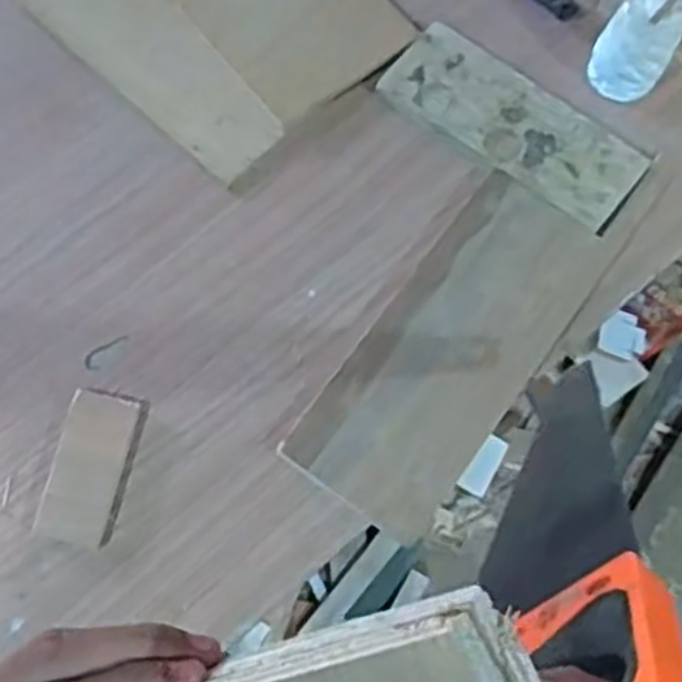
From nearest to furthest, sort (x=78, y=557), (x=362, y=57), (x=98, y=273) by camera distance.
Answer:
(x=78, y=557) < (x=98, y=273) < (x=362, y=57)

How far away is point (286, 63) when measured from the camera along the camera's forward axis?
859 millimetres

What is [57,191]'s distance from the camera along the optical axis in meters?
0.798

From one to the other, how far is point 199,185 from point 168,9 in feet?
0.605

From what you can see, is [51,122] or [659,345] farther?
[659,345]

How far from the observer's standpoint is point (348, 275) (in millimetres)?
806

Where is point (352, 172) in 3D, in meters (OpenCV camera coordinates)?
(0.008, -0.151, 0.837)

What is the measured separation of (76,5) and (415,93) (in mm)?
336

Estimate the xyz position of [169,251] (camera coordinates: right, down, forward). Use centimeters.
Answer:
(-15.2, -7.8, 79.5)

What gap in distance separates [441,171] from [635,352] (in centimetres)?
74.6

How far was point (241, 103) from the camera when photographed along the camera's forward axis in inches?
33.08

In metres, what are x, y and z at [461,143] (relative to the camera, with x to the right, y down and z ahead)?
(0.106, -0.176, 0.848)

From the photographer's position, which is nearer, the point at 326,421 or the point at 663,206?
the point at 326,421

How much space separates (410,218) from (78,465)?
0.363 metres

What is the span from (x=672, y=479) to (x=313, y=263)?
0.966 metres

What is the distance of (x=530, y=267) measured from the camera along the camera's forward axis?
0.808 meters

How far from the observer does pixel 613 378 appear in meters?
1.466

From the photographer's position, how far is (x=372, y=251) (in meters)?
0.815

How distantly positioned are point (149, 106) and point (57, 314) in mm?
214

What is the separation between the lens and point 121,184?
0.809 metres

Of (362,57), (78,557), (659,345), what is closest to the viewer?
(78,557)

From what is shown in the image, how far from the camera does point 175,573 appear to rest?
0.693 meters

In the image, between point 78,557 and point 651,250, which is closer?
point 78,557
